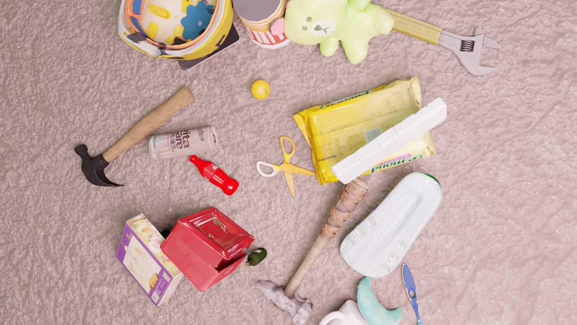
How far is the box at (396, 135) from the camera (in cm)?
68.3
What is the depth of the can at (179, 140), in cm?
87.0
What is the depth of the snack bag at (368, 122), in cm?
79.1
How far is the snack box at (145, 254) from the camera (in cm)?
83.4
